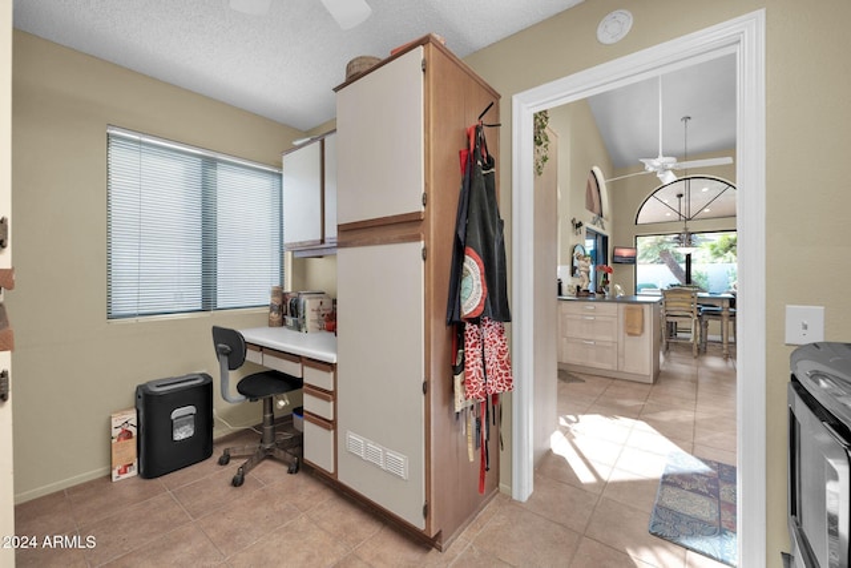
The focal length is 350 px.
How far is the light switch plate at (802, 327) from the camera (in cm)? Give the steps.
Edges: (804, 305), (804, 344)
Real span ~ 14.3 cm
Apparent span = 344 - 305 = 39 px
Distance = focal length * real span / apparent span = 350 * 14.3 / 39 = 128.3 cm
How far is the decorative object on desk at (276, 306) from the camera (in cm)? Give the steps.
Edges: (276, 285), (275, 327)
Real span ~ 37.1 cm
Apparent span = sqrt((276 - 275)**2 + (327 - 285)**2) = 42 px
Distance = focal length * real span / apparent span = 350 * 37.1 / 42 = 309.2 cm
